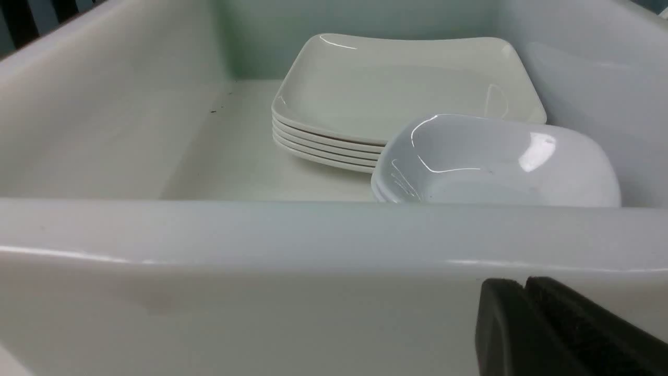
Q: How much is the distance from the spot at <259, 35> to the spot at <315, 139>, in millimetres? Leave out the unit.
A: 242
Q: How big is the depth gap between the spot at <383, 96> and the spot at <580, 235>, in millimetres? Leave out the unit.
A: 355
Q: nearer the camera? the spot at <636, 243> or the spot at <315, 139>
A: spot at <636, 243>
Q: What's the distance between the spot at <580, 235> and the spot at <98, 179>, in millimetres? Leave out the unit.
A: 314
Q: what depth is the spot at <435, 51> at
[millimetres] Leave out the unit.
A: 541
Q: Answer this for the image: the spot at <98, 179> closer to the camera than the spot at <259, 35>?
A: yes
